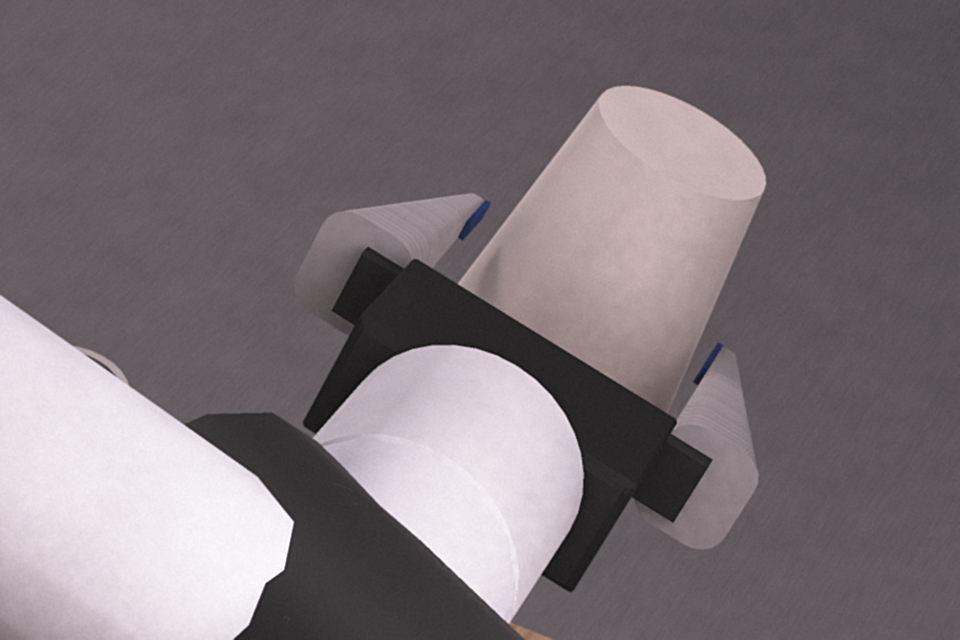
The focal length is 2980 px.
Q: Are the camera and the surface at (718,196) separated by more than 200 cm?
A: No.
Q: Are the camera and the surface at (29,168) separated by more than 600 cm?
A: No.
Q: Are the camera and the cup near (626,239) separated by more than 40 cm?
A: Yes.
